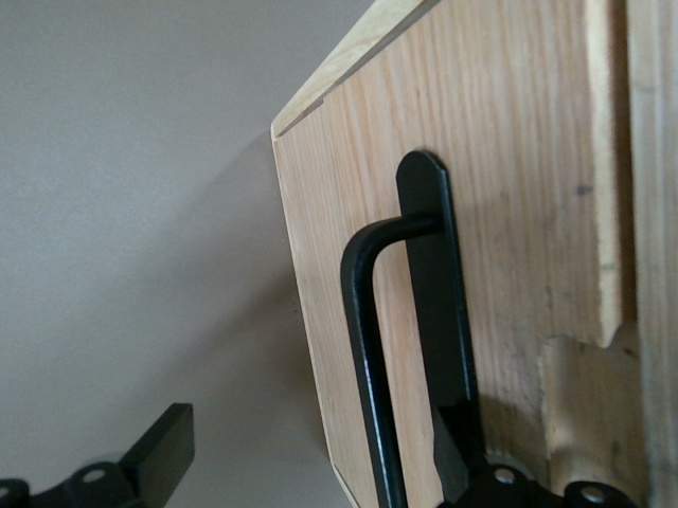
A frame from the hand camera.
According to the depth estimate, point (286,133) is 30 centimeters from the camera.
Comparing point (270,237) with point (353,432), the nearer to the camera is point (353,432).
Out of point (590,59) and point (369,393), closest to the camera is point (590,59).
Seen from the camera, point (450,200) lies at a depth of 13 centimeters.
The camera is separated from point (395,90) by 14 centimeters.
